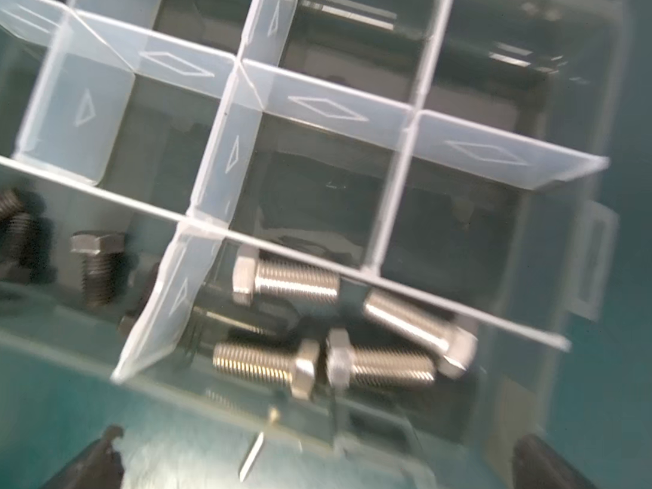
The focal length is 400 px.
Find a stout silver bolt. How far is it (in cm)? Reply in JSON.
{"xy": [259, 277], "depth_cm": 18.4}
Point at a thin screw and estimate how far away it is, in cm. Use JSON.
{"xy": [442, 337], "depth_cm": 17.9}
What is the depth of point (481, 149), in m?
0.172
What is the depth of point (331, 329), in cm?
19.0
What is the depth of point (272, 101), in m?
0.187
